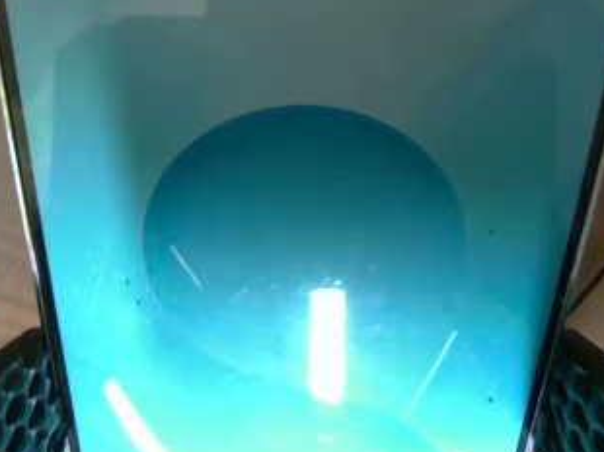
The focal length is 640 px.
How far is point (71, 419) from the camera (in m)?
0.094
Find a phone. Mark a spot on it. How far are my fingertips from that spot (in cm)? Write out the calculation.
Where the fingertips would meet: pixel (285, 369), depth ≈ 9.5 cm
Phone: pixel (314, 30), depth ≈ 6.8 cm
Forward = object depth - fingertip depth = 6.8 - 9.5 = -2.7 cm
Right of the fingertips ≈ 0.3 cm
Down from the fingertips ≈ -4.6 cm
Straight-line distance = √(forward² + right² + down²) = √((-2.7)² + 0.3² + (-4.6)²) = 5.3 cm
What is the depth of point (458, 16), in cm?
6.7
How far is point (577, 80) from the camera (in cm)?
6.9
